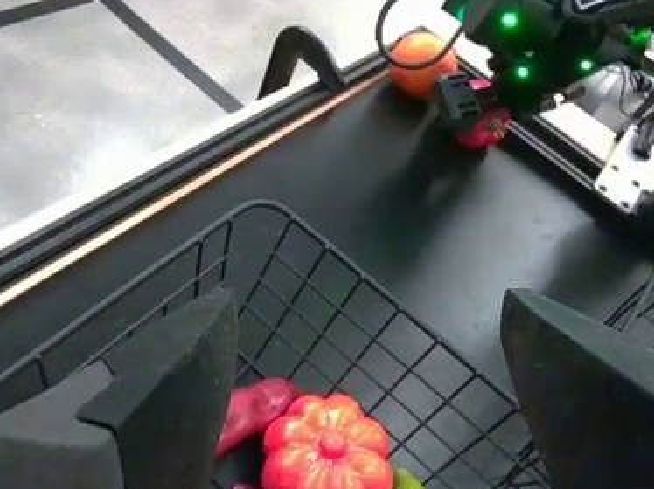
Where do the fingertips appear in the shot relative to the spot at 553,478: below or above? Above
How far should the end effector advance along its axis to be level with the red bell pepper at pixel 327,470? 6.2 inches
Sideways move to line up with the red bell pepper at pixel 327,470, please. Left 0.4 inches
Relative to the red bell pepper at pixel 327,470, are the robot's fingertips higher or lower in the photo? Higher
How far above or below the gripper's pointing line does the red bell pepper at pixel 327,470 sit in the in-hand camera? Down 7.4 inches
